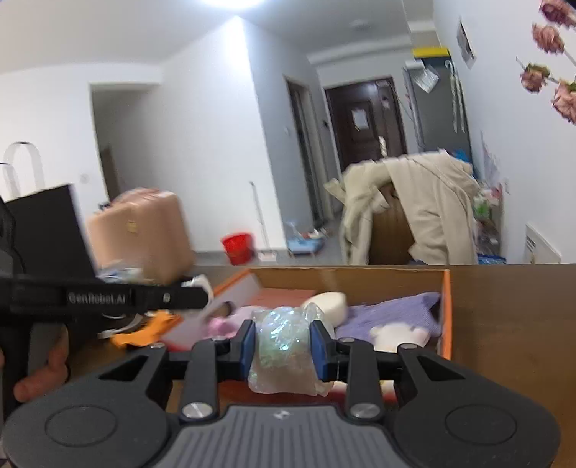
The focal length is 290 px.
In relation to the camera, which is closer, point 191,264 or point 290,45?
point 191,264

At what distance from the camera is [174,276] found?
2.162 feet

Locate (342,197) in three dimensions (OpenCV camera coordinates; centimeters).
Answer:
(22.0, -15.0, 112.8)

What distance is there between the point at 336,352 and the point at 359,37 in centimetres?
450.1

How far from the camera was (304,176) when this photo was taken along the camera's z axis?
11.700ft

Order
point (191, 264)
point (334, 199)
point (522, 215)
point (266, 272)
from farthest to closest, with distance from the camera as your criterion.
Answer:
point (334, 199) → point (522, 215) → point (191, 264) → point (266, 272)

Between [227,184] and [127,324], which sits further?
[227,184]

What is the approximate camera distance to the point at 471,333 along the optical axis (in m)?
0.294

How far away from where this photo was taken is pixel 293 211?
10.550ft

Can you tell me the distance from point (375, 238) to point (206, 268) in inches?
24.52

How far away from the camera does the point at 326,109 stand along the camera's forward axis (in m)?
4.467

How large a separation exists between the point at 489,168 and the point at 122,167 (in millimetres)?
4573

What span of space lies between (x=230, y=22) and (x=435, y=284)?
329.2 cm

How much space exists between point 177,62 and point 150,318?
135.89 inches

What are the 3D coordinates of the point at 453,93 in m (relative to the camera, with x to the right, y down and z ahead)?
(1.581, -1.396, 2.167)

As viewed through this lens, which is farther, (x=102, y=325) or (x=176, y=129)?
(x=176, y=129)

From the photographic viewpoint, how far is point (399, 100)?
389.7 centimetres

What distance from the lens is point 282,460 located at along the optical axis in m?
0.037

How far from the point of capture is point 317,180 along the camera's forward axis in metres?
4.067

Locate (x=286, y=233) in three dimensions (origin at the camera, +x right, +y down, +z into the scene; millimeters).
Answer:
(-20, -4, 3027)

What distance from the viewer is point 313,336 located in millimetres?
121

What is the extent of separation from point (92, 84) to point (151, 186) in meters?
1.718

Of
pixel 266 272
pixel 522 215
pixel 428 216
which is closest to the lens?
pixel 266 272
